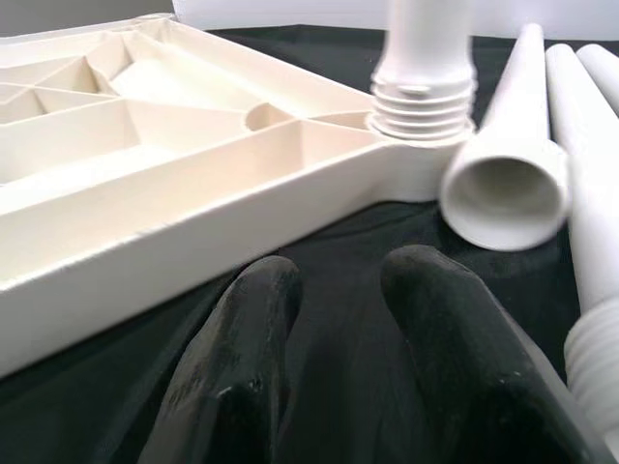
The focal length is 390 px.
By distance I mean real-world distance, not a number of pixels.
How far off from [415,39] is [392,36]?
12 mm

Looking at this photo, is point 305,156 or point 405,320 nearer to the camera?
point 405,320

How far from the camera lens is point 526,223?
0.496ft

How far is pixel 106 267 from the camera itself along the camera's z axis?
13.0cm

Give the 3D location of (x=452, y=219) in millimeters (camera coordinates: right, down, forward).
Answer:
(58, -3, 159)

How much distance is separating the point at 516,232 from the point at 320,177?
8.1cm

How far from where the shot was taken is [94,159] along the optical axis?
237 mm

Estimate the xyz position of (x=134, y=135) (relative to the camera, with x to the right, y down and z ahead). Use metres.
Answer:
(-0.112, -0.059, 0.247)

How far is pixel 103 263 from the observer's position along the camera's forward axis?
0.129m

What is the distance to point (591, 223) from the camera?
0.125 m

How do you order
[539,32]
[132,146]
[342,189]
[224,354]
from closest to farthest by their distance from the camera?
1. [224,354]
2. [342,189]
3. [132,146]
4. [539,32]

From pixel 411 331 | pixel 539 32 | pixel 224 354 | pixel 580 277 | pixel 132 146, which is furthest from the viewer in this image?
pixel 539 32

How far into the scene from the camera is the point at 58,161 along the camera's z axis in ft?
0.758

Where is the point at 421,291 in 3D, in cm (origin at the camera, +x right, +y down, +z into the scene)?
(2.2, 1.3, 7.7)

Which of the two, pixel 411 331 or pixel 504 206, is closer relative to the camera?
pixel 411 331

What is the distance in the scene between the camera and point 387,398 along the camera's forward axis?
4.56 inches

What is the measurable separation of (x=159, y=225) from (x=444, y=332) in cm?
10.2

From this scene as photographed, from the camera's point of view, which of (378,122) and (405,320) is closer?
(405,320)

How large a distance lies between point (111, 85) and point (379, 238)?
24.7 centimetres

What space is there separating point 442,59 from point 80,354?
7.13 inches

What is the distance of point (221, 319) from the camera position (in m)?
0.070

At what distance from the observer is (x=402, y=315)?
0.089 m

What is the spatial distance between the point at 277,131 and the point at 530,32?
34.1 centimetres
